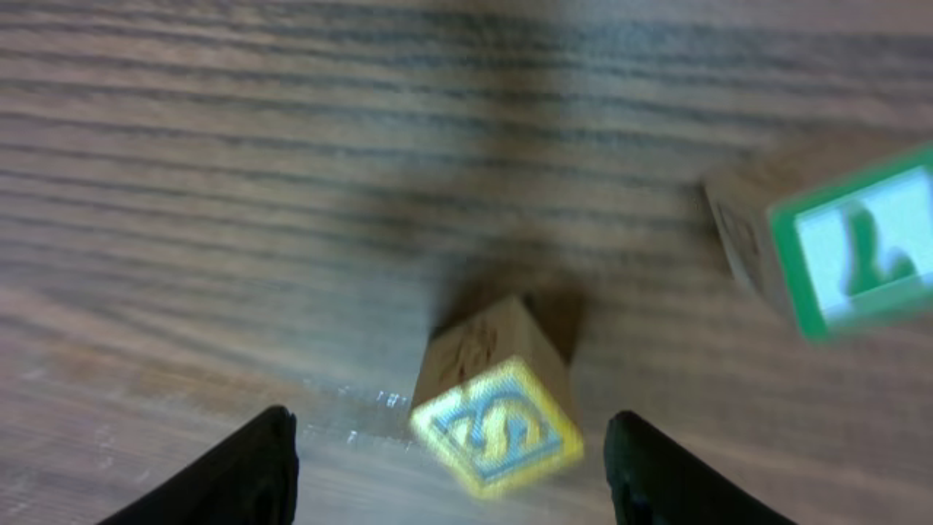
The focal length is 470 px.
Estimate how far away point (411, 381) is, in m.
0.137
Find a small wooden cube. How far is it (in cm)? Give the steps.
Location: (490, 422)
Endpoints: (451, 328), (534, 479)
Span in pixels = √((534 − 451)² + (479 − 328)²) = 172 px
Actual span ≈ 4.1 cm
Depth = focal length × actual span ÷ span in pixels = 470 × 4.1 ÷ 172 = 11.2 cm
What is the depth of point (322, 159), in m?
0.115
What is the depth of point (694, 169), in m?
0.109
